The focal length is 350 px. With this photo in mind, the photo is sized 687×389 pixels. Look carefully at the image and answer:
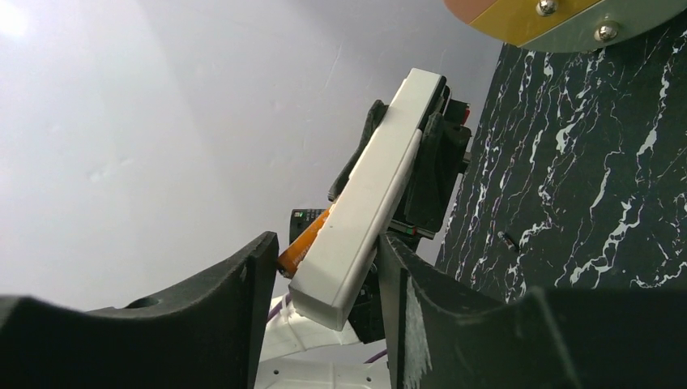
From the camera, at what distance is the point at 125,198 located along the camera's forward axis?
0.69m

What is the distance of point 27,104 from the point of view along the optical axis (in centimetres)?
65.1

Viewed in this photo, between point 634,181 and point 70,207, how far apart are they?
0.91 metres

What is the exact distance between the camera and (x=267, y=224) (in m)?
0.73

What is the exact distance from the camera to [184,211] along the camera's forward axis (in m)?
0.71

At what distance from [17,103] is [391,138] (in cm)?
80.8

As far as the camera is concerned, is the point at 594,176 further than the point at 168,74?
No

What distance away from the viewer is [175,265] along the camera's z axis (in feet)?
2.38

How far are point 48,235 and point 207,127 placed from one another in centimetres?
38.1

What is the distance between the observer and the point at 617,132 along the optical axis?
0.40m

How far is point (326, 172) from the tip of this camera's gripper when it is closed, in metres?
0.59

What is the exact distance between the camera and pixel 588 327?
1.27 inches

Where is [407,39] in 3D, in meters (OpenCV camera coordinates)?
(0.128, -0.323, 0.712)

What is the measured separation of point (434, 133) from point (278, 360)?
39.4cm

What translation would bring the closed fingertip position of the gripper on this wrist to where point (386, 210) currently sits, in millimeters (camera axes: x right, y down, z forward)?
(26, -13, -3)

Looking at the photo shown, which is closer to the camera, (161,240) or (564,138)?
(564,138)

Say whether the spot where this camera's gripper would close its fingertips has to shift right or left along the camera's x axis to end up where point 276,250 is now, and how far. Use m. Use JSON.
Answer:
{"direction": "left", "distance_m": 0.019}

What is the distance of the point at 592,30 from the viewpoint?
39.7 centimetres

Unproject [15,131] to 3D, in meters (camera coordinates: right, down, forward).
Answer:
(-0.619, -0.125, 0.655)

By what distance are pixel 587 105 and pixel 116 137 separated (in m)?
0.80

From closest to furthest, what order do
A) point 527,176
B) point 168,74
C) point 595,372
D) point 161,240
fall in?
point 595,372 → point 527,176 → point 168,74 → point 161,240

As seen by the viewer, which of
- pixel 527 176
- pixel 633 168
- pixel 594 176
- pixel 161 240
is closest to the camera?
pixel 633 168

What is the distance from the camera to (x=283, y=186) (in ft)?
2.38

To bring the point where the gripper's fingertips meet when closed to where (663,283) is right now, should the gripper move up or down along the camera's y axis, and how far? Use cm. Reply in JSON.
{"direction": "down", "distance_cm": 6.0}

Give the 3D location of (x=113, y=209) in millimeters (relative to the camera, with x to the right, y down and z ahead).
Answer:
(-461, 23, 695)

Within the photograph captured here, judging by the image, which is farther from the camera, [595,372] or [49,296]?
[49,296]

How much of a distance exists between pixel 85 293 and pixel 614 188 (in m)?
0.92
